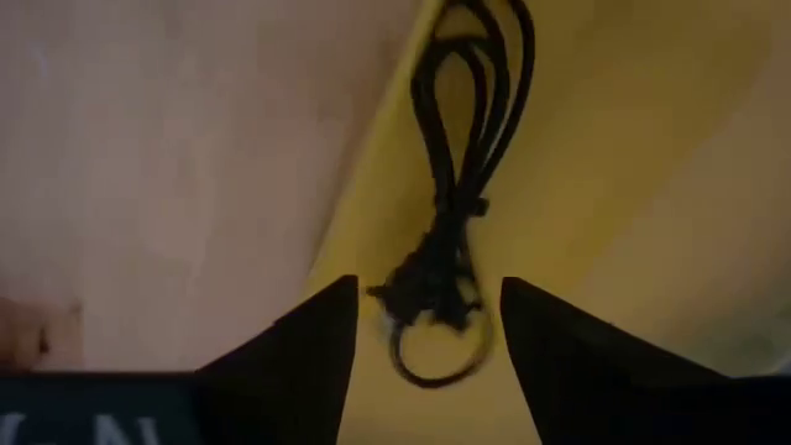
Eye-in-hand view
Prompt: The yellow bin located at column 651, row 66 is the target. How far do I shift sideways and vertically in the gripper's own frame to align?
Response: 0.072 m to the right, then 0.060 m up.

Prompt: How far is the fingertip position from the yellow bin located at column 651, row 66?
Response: 0.103 m.

